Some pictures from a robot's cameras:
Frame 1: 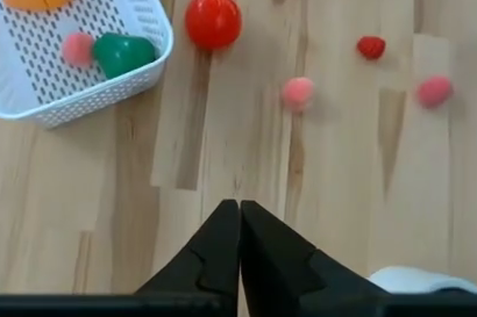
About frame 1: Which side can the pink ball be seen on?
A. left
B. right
A
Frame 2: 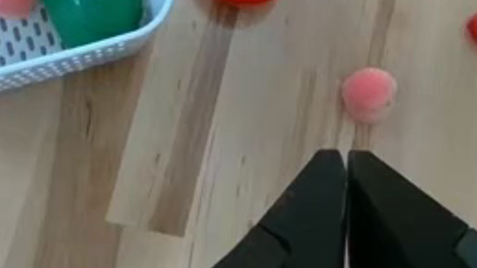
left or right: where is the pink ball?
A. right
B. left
A
